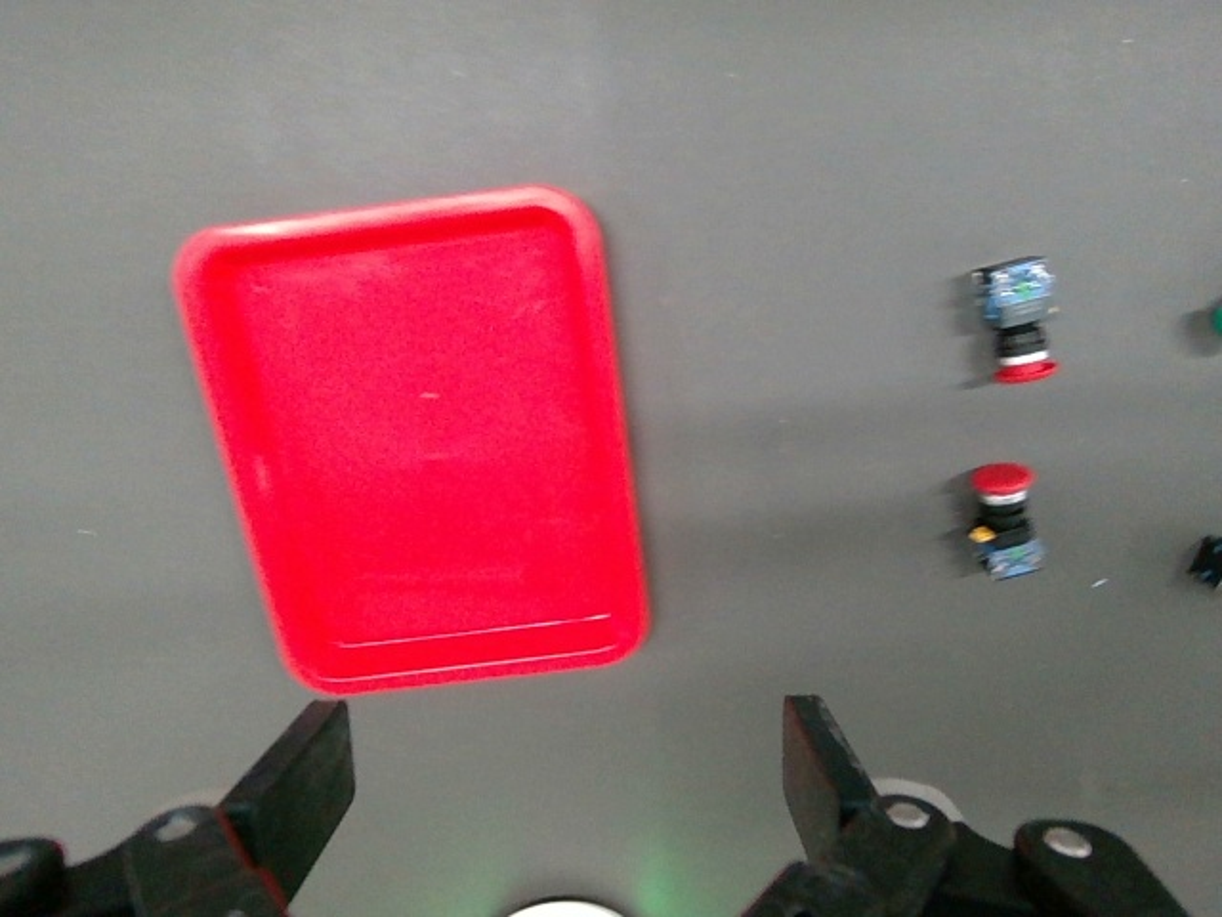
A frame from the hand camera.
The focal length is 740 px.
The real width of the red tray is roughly 27 centimeters.
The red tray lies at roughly 50 centimeters from the camera.
